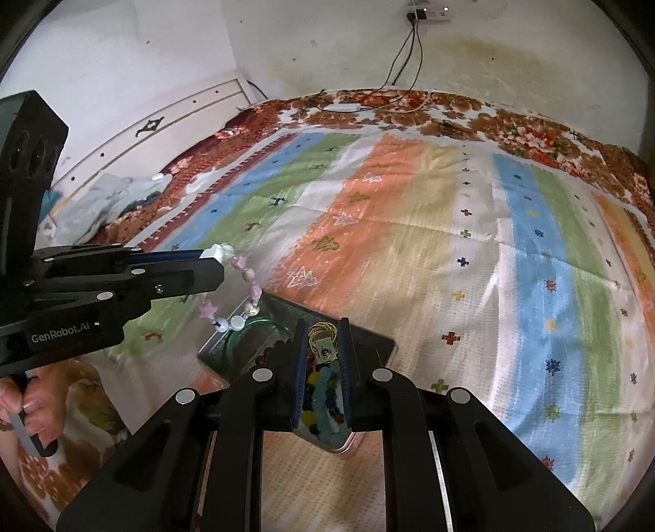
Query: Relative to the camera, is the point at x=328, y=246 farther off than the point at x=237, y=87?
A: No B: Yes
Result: A
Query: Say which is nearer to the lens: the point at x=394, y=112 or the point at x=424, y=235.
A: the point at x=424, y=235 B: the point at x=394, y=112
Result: A
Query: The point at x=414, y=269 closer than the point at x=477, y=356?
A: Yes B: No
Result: B
